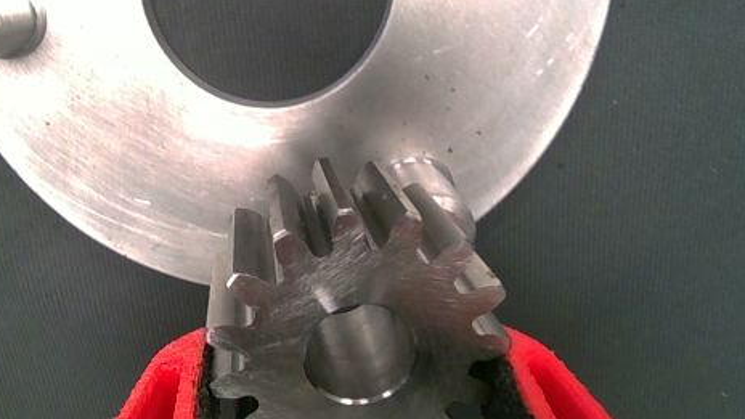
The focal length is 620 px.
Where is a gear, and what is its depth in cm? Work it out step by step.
Position in the image: (326, 373)
Edges: (207, 317), (493, 317)
Size in pixels = 493 − 207 = 286 px
Physical size ≈ 3.8 cm
Depth = focal length × physical size / size in pixels = 620 × 3.8 / 286 = 8.2 cm
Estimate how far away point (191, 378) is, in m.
0.078
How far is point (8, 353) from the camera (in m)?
0.157
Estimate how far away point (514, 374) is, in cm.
7.8
